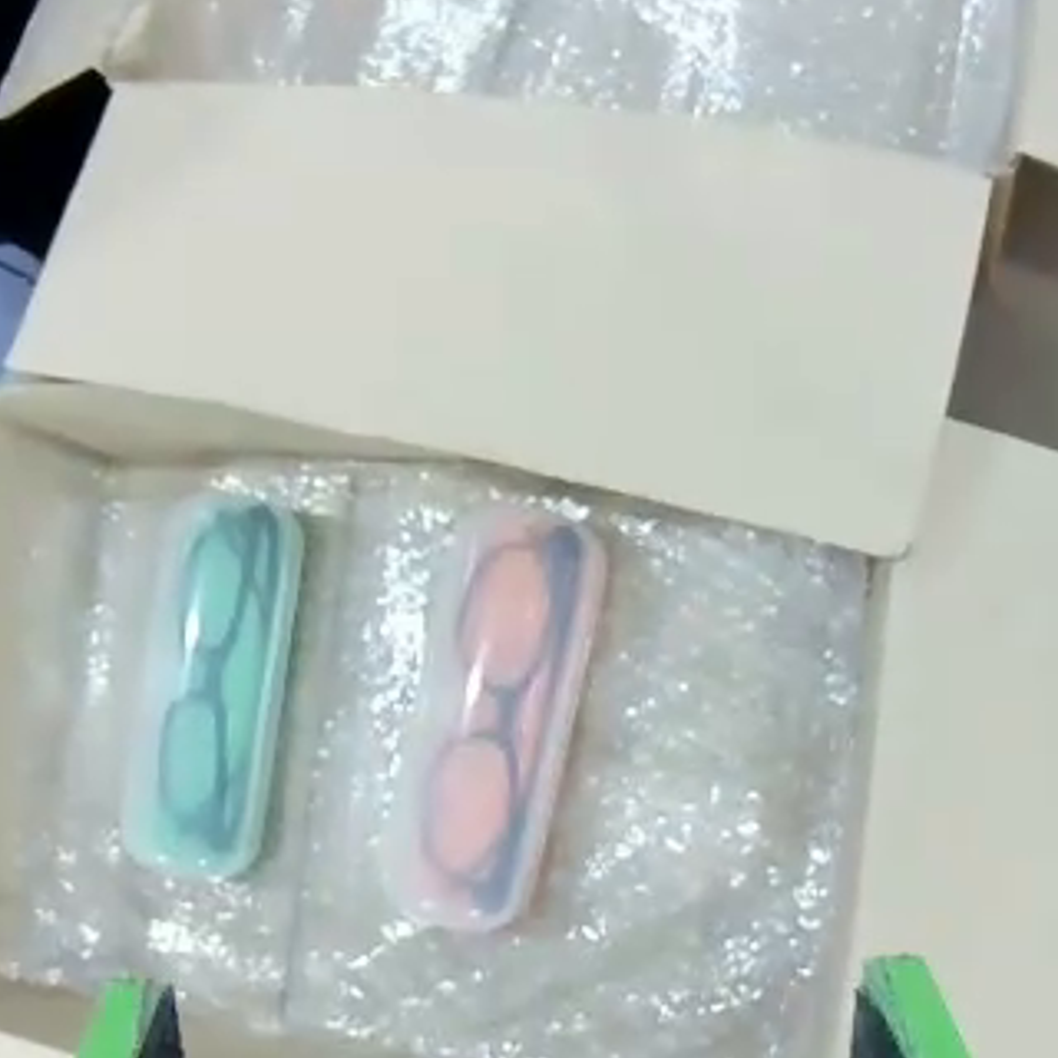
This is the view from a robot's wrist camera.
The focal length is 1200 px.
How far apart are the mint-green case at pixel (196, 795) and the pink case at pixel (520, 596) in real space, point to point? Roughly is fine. 0.16m
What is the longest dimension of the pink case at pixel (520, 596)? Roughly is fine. 0.17m
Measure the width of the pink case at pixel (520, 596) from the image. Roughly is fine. 0.06m
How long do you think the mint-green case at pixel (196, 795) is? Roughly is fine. 0.16m
